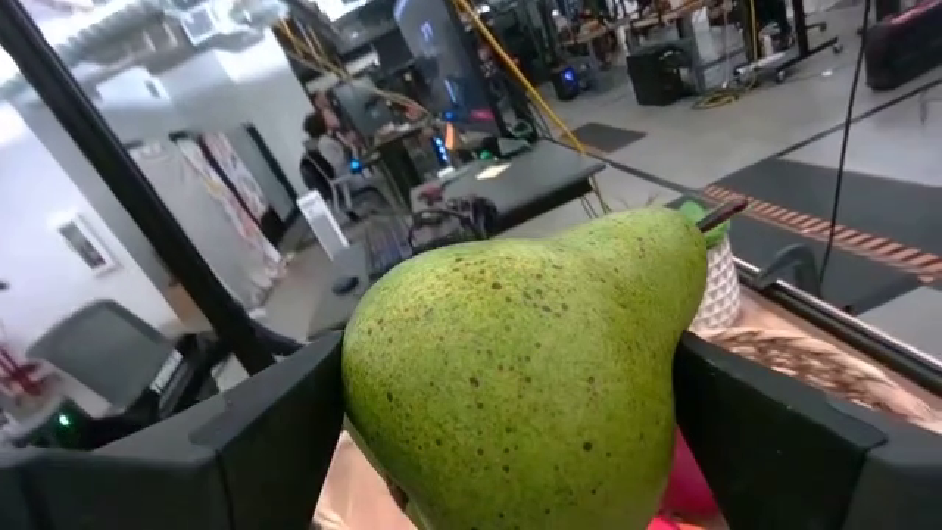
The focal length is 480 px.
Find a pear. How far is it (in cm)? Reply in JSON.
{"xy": [515, 367], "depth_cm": 8.0}
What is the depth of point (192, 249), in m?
0.660
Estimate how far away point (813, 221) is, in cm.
213.1
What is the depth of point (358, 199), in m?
3.995
